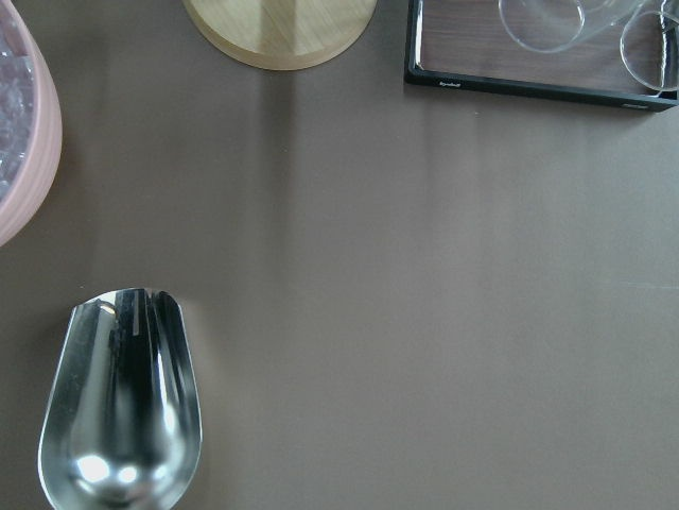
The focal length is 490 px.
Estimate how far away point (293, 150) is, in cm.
35.6
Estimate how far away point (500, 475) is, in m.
0.35
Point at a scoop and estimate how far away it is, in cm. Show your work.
Position in the image: (118, 408)
Opposite edges: (48, 398), (197, 398)
Size in the image = 197 - 48 = 149 px
Actual size ≈ 8.9 cm
Depth = focal length · actual size / size in the image = 490 · 8.9 / 149 = 29.3 cm
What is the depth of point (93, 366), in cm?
30.9
